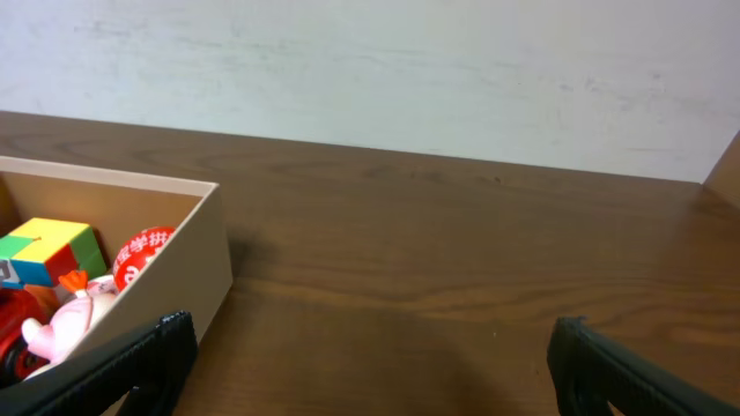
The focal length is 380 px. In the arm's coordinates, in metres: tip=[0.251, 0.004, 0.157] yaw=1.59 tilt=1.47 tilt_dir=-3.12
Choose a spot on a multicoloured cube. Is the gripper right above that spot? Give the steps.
Multicoloured cube: pixel (50, 247)
Where the gripper would land: below the picture
Offset right in the picture ≈ -0.238 m
Offset up in the picture ≈ 0.162 m
Picture right, in the arm's axes = (cos(yaw), sin(yaw)) = (cos(1.59), sin(1.59)) = (-0.019, 1.000)
Picture up, in the arm's axes = (-sin(yaw), cos(yaw)) = (-1.000, -0.019)
Move = offset right × picture right + offset up × picture up = -0.238 × (-0.019, 1.000) + 0.162 × (-1.000, -0.019) = (-0.157, -0.241) m
Target = tip + move = (0.251, 0.004) + (-0.157, -0.241) = (0.094, -0.237) m
Distance to move = √((-0.157)² + (-0.241)²) = 0.288 m
Lined up (within 0.02 m)? 0.288 ≥ 0.02, so no
